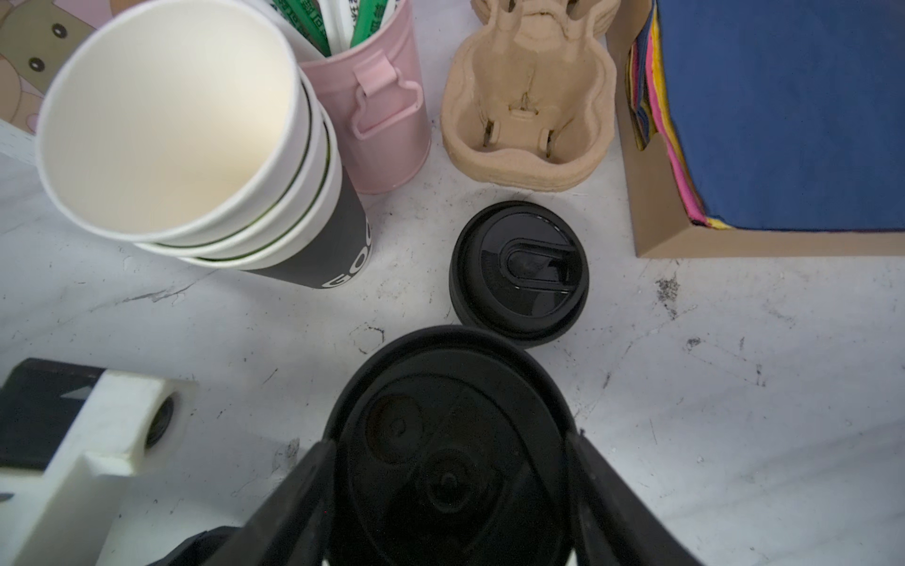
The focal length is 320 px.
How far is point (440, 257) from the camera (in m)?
0.238
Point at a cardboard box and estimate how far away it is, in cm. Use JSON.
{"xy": [656, 215], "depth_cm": 20.6}
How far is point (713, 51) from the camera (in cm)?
20.5
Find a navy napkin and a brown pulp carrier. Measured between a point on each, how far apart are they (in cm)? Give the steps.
Navy napkin: at (783, 107), depth ≈ 19.6 cm
Brown pulp carrier: at (529, 97), depth ≈ 23.8 cm
Offset in the image plane ≈ 15.0 cm
Depth offset = 23.8 - 19.6 = 4.2 cm
Distance = √(offset in the image plane² + depth offset²) = √(15.0² + 4.2²) = 15.6 cm
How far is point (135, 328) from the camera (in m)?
0.236
